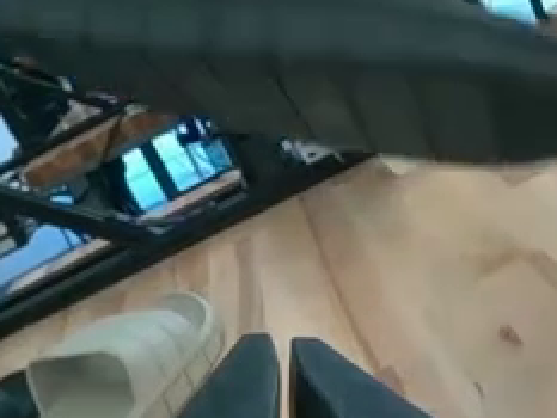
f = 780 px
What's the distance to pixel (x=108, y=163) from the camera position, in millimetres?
~1690 mm
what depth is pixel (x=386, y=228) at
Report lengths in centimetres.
~60.4 cm
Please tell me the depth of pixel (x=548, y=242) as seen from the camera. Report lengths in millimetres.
~477 mm
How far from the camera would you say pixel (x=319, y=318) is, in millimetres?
~519 mm
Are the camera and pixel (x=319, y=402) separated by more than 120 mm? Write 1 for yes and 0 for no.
0
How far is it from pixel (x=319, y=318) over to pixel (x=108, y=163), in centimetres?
~124.9 cm
